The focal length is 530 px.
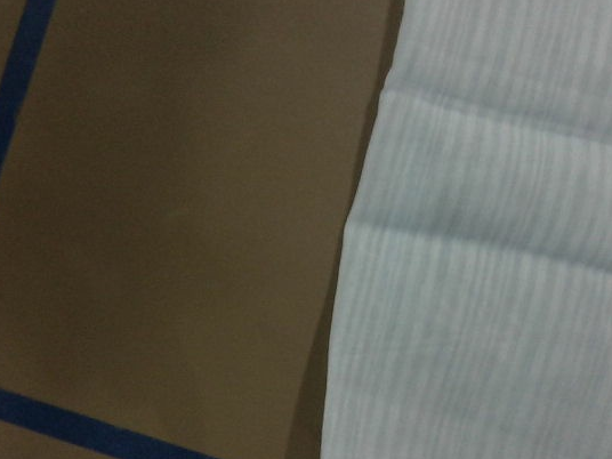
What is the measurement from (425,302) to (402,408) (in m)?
0.034

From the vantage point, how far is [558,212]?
16.8 cm

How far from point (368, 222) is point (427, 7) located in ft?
0.238

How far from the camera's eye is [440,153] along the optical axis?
17.1cm

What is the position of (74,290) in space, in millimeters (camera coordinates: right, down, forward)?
(-76, 20, 172)

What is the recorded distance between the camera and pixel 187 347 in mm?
170

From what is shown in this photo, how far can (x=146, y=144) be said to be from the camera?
6.90 inches

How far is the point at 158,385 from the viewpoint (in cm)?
16.9

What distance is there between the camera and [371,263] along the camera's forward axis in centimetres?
16.9

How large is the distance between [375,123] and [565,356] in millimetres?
95

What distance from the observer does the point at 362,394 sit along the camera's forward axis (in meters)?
0.165

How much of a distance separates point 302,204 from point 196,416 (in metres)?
0.076

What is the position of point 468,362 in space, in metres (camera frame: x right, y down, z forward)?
(0.051, 0.042, 0.165)

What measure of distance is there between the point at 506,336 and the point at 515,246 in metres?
0.028

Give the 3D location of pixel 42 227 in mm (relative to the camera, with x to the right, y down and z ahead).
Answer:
(-87, -1, 174)

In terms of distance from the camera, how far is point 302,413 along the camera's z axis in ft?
0.549

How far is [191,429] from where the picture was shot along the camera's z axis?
16.7cm
